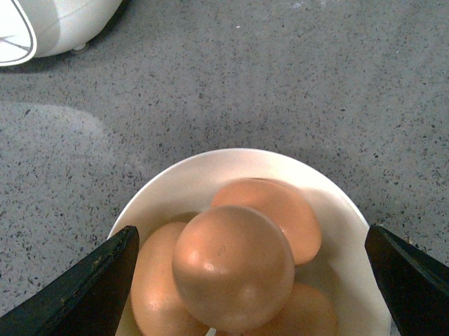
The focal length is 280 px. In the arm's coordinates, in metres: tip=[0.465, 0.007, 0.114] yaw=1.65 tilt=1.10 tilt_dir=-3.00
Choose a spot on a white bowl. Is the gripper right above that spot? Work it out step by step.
White bowl: at (181, 192)
Going straight down, the gripper lands at: (247, 233)
Offset right in the picture ≈ -0.033 m
Offset up in the picture ≈ 0.031 m
Picture right, in the arm's axes = (cos(yaw), sin(yaw)) = (cos(1.65), sin(1.65)) = (-0.079, 0.997)
Picture up, in the arm's axes = (-sin(yaw), cos(yaw)) = (-0.997, -0.079)
Move = offset right × picture right + offset up × picture up = -0.033 × (-0.079, 0.997) + 0.031 × (-0.997, -0.079) = (-0.028, -0.035) m
New position = tip + move = (0.465, 0.007) + (-0.028, -0.035) = (0.437, -0.028) m
Length of the move = √((-0.028)² + (-0.035)²) = 0.045 m
Lined up (within 0.02 m)? 0.045 ≥ 0.02, so no
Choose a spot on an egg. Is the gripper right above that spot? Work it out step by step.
Egg: at (234, 265)
Going straight down, the gripper lands at: (247, 233)
Offset right in the picture ≈ -0.003 m
Offset up in the picture ≈ -0.015 m
Picture right, in the arm's axes = (cos(yaw), sin(yaw)) = (cos(1.65), sin(1.65)) = (-0.079, 0.997)
Picture up, in the arm's axes = (-sin(yaw), cos(yaw)) = (-0.997, -0.079)
Move = offset right × picture right + offset up × picture up = -0.003 × (-0.079, 0.997) + (-0.015) × (-0.997, -0.079) = (0.015, -0.002) m
New position = tip + move = (0.465, 0.007) + (0.015, -0.002) = (0.480, 0.005) m
Length of the move = √(0.015² + (-0.002)²) = 0.015 m
Lined up (within 0.02 m)? 0.015 < 0.02, so yes
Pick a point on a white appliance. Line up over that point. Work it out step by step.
White appliance: at (38, 28)
Going straight down, the gripper lands at: (247, 233)
Offset right in the picture ≈ -0.145 m
Offset up in the picture ≈ 0.157 m
Picture right, in the arm's axes = (cos(yaw), sin(yaw)) = (cos(1.65), sin(1.65)) = (-0.079, 0.997)
Picture up, in the arm's axes = (-sin(yaw), cos(yaw)) = (-0.997, -0.079)
Move = offset right × picture right + offset up × picture up = -0.145 × (-0.079, 0.997) + 0.157 × (-0.997, -0.079) = (-0.145, -0.157) m
New position = tip + move = (0.465, 0.007) + (-0.145, -0.157) = (0.320, -0.150) m
Length of the move = √((-0.145)² + (-0.157)²) = 0.214 m
Lined up already (within 0.02 m)? 0.214 ≥ 0.02, so no
